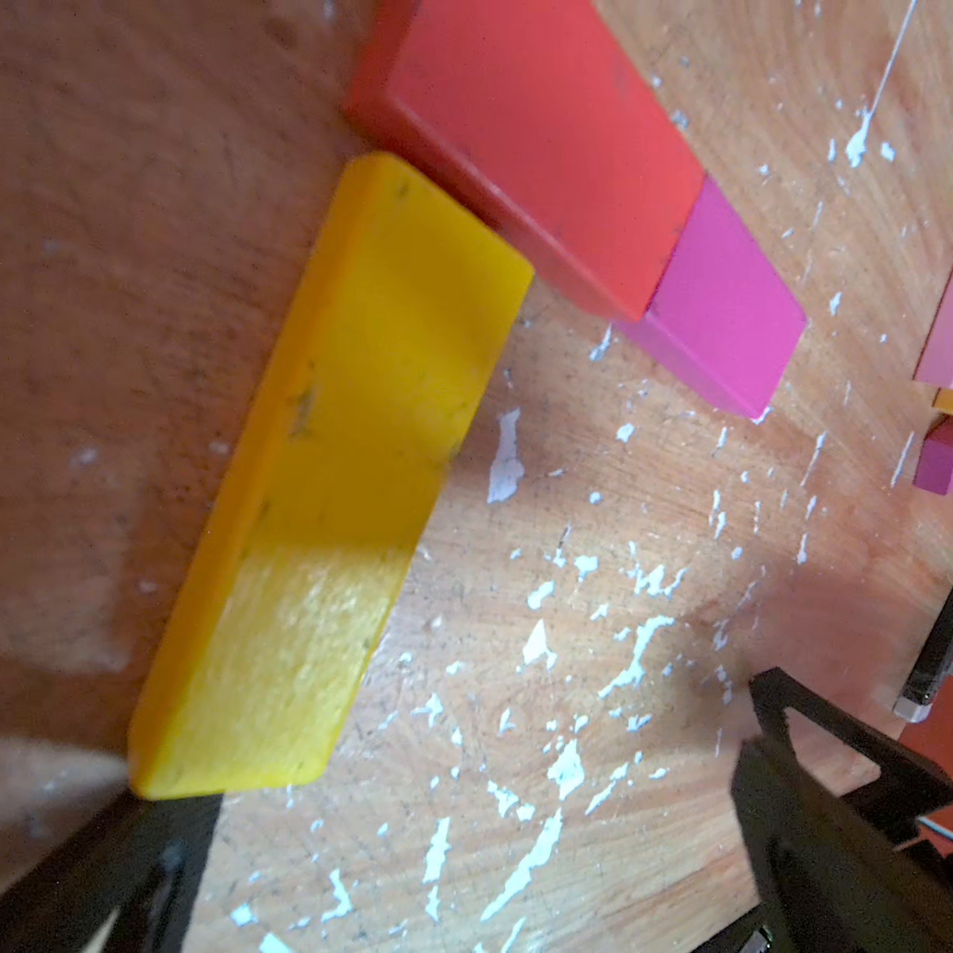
Q1. Measure the yellow block @ (333,488) for me, longest side. Give it in millimetres. No need to be exact. Return JSON.
A1. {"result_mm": 90}

Q2. Quick one: is the yellow block @ (333,488) under 14 mm wide? Return JSON.
A2. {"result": false}

Q3. what is distance between the red block @ (531,148) and the yellow block @ (333,488)
Give it in millimetres. No need to be exact. Return JSON.
A3. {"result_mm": 54}

